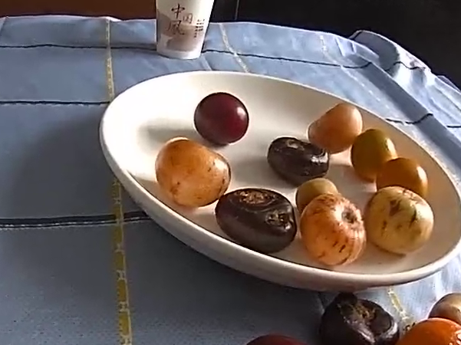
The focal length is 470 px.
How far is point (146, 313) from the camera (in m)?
0.227
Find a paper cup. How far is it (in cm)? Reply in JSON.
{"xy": [182, 5], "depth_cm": 47.5}
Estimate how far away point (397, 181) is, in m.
0.292
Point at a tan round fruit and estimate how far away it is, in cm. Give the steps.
Pixel: (191, 175)
Opposite edges: (157, 156), (223, 193)
Apparent span = √((223 − 157)² + (193 − 156)²) = 76 px
Real span ≈ 4.2 cm
Distance = focal length × real span ÷ apparent span = 470 × 4.2 ÷ 76 = 26.0 cm
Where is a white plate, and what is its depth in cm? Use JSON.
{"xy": [153, 113], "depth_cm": 34.9}
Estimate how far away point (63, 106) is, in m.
0.392
